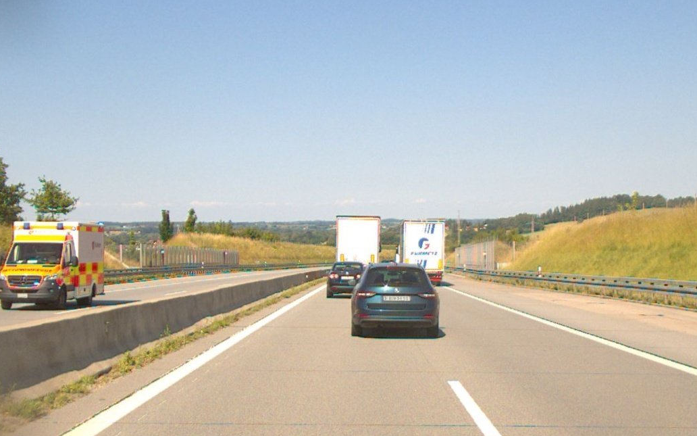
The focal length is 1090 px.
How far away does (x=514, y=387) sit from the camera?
13.2m

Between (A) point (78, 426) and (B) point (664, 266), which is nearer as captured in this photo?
(A) point (78, 426)

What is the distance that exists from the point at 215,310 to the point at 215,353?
846 cm

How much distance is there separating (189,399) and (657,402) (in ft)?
17.1

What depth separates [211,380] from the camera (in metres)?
14.0

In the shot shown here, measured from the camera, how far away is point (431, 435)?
952 cm

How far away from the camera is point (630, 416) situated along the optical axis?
10.9 m

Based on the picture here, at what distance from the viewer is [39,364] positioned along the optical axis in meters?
12.2

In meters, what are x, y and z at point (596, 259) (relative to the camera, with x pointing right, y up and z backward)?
(14.37, -2.29, -62.64)

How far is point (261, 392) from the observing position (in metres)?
12.6

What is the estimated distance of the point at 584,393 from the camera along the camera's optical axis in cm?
1285

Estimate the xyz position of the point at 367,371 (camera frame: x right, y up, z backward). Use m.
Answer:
(0.26, -2.04, -15.20)

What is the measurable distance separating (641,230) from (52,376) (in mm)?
52246

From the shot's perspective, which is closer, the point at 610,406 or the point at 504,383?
the point at 610,406

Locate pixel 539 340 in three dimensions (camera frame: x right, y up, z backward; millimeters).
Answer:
(3801, -2328, -21584)

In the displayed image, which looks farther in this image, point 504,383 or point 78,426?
point 504,383

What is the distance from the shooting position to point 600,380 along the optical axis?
14123mm

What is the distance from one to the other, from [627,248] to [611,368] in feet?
148

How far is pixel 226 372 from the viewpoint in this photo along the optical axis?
1494cm

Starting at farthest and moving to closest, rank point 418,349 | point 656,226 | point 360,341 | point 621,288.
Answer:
point 656,226
point 621,288
point 360,341
point 418,349

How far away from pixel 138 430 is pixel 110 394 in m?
2.79

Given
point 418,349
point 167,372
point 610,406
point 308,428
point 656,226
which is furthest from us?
point 656,226

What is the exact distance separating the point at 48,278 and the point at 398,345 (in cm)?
2033
